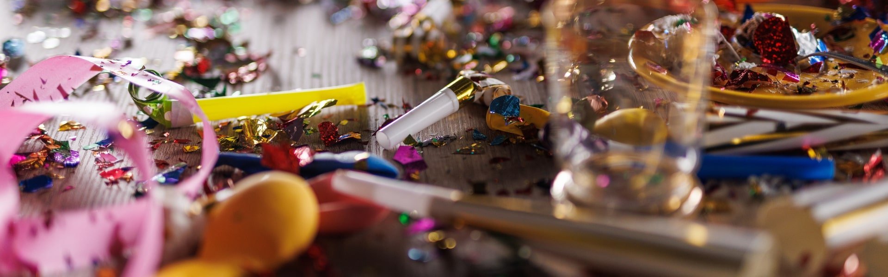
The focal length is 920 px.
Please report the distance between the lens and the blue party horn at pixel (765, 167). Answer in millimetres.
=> 351 millimeters
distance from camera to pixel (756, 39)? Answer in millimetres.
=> 438 millimeters
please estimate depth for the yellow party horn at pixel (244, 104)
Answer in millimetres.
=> 424 millimeters
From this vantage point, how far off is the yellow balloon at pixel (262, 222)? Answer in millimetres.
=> 302 millimeters
